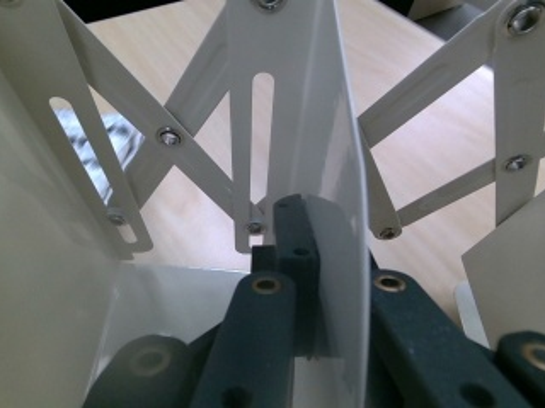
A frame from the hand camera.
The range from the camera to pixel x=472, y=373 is 5.0 cm.
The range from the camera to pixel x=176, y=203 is 26.7 cm.
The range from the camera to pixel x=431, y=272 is 24.3 cm.
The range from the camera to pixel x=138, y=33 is 39.9 cm.
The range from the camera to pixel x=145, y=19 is 41.7 cm.
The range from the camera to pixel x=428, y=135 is 32.2 cm.
